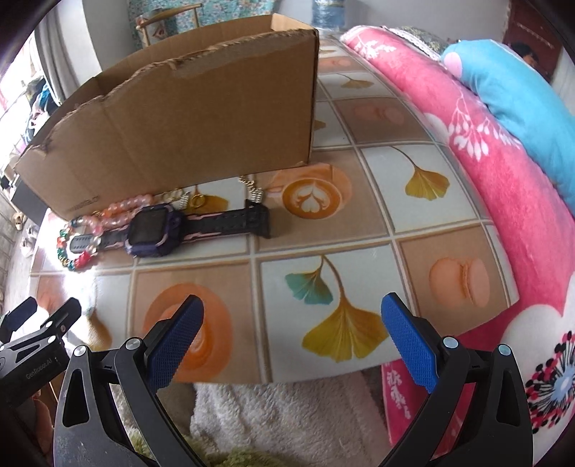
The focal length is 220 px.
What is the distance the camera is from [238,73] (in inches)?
4.18

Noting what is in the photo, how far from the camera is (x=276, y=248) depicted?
0.478 feet

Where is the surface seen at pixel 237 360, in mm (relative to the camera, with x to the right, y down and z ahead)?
(-33, 72, 112)

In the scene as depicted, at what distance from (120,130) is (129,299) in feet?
0.417

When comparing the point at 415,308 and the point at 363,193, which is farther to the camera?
the point at 363,193

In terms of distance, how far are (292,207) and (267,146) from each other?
5.5cm

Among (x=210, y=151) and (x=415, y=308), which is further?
(x=210, y=151)

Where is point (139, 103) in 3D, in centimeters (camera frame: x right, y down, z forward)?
(-10.3, -8.9, 10.1)

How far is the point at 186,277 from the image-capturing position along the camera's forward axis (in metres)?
0.137

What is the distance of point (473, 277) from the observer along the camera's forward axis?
0.124 metres

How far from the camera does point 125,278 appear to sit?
135 mm

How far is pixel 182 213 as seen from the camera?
15.9 centimetres

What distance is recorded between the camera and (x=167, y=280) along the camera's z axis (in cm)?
13.6

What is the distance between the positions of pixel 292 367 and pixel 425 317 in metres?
0.089

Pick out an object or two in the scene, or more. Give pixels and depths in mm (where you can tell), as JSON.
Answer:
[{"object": "chain", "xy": [252, 190]}, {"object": "blue cushion", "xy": [521, 93]}, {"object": "box", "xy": [180, 125], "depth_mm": 129}, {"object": "pink floral blanket", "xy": [467, 143], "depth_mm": 205}, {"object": "watch", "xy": [155, 229], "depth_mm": 139}]

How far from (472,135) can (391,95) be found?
0.125 m

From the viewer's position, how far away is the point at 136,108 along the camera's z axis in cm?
10.2

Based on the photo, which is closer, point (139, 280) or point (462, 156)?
point (139, 280)
